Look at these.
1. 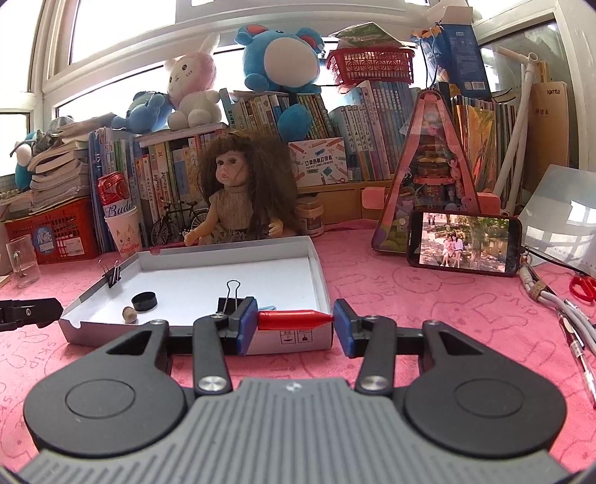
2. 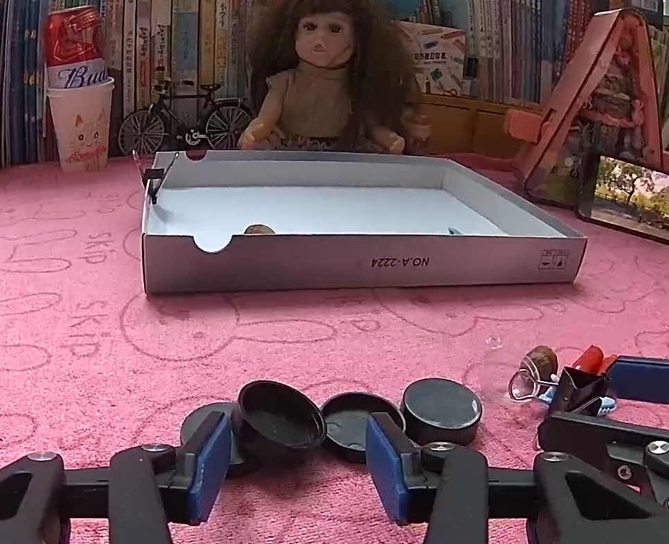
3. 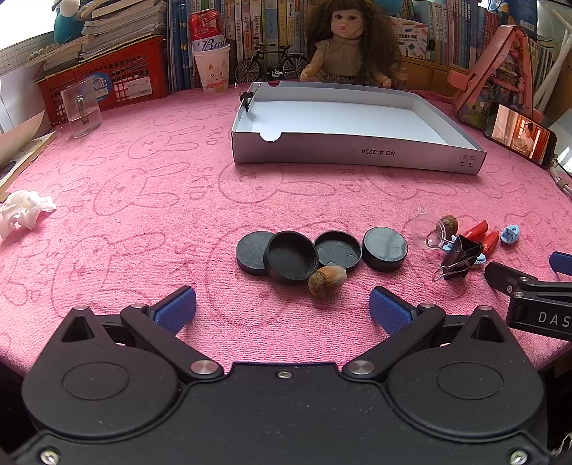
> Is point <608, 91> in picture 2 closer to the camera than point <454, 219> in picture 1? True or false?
False.
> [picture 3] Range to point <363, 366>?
6.0 centimeters.
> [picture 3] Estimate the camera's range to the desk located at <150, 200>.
22.5 centimeters.
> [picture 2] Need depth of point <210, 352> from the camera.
23.3 centimeters.
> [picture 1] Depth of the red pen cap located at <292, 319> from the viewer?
13.2 centimeters.
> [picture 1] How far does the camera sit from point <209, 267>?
42.4 centimeters.
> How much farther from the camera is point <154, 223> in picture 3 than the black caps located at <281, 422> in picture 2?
2.9 centimeters.
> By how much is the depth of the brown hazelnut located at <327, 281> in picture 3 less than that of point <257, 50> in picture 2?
39.8 centimeters.
